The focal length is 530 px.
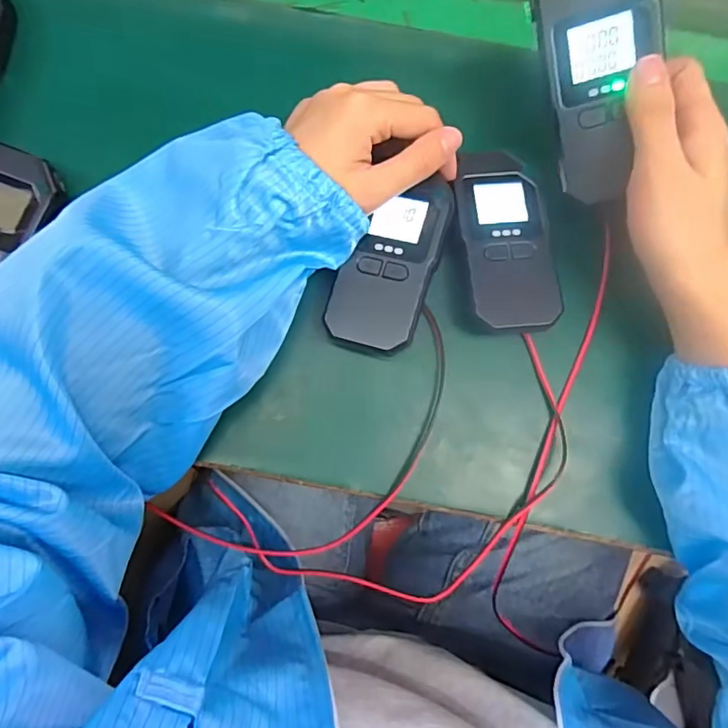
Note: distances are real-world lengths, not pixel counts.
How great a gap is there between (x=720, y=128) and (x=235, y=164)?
25.2cm

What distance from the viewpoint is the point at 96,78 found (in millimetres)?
348

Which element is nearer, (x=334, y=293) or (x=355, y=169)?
(x=355, y=169)

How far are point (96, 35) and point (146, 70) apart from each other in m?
0.040

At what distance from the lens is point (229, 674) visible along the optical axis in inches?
11.03

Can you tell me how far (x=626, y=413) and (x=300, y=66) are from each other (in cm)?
31.4

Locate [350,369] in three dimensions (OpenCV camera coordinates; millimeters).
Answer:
(-9, 2, 337)

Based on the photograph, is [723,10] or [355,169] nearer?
[355,169]

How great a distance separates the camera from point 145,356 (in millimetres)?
276

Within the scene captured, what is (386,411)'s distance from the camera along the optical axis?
0.334m

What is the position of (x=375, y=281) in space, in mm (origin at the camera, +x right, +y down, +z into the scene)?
(6, -49, 309)

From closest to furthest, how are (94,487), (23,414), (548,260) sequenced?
(23,414), (94,487), (548,260)

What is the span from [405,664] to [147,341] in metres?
0.275

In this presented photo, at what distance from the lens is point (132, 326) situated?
269 millimetres

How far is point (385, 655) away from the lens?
378mm

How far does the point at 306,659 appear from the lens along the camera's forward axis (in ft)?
1.018

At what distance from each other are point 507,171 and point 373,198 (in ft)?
0.317

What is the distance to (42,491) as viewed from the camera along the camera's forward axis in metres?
0.253

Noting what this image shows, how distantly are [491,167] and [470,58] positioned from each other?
79mm

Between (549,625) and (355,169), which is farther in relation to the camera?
(549,625)

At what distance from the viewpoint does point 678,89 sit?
10.95 inches

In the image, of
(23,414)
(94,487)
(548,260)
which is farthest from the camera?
(548,260)

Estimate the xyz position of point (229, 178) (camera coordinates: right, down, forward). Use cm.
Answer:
(-7.2, -9.9, 27.3)
